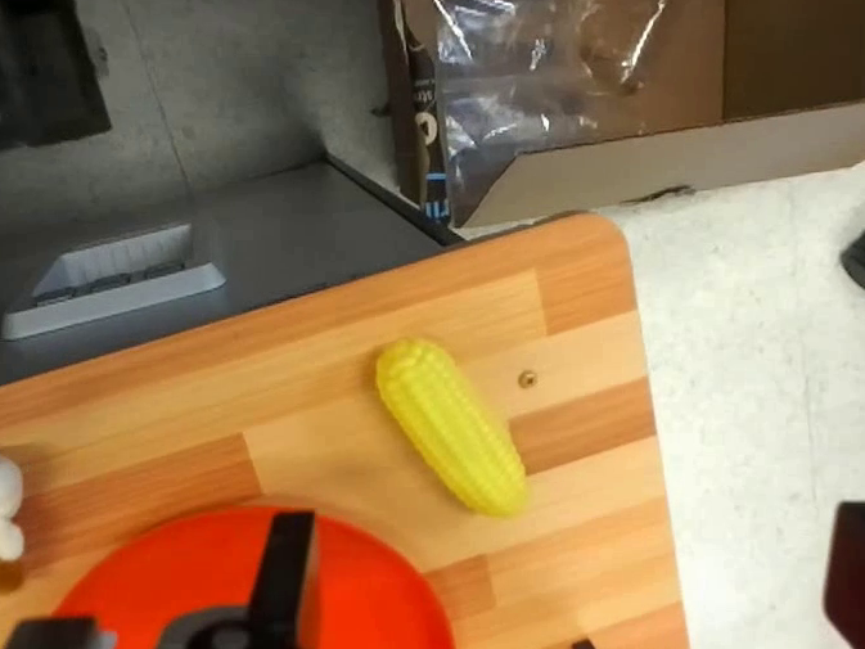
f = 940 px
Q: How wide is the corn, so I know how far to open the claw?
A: Roughly 3.3 cm
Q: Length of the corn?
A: Roughly 9.2 cm
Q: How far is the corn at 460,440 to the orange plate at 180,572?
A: Roughly 12.5 cm
